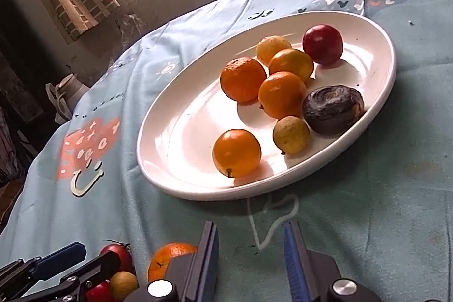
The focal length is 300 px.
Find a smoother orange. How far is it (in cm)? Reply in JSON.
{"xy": [155, 260], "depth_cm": 18.1}
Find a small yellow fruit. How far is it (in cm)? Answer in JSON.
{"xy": [292, 132], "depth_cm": 20.9}
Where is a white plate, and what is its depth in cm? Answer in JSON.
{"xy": [190, 112], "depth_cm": 33.2}
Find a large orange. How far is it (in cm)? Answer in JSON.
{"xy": [242, 76], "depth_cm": 27.9}
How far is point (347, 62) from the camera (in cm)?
27.0
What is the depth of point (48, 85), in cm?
112.9
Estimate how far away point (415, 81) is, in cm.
21.2
